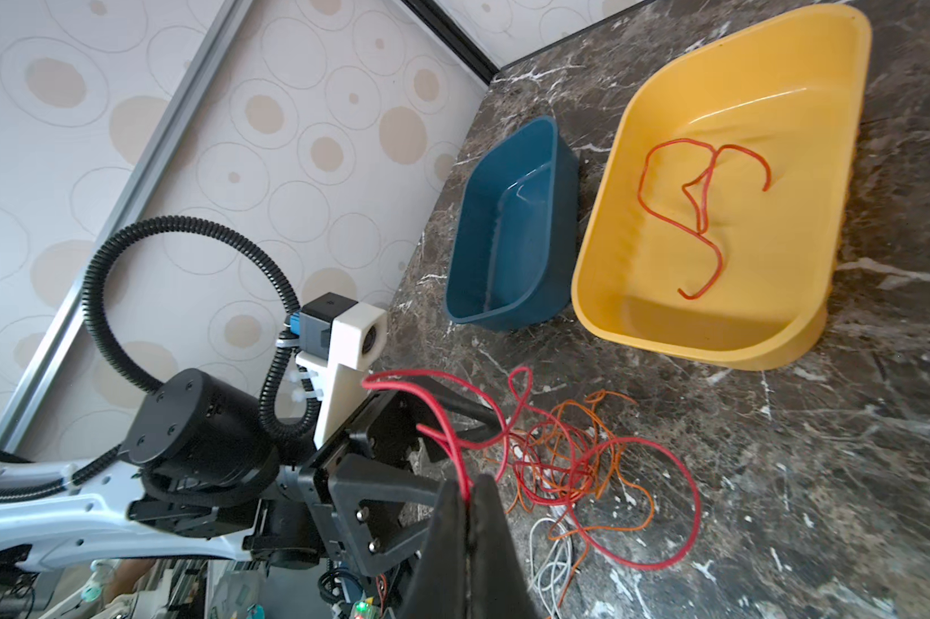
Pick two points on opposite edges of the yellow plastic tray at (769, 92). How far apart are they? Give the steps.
Real size: about 17.2 cm
Edge pixels: (609, 156), (846, 196)
Apparent size = sqrt((846 - 609)^2 + (196 - 156)^2) = 240 px
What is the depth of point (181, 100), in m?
0.56
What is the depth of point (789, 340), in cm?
19.8
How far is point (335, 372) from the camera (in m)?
0.23
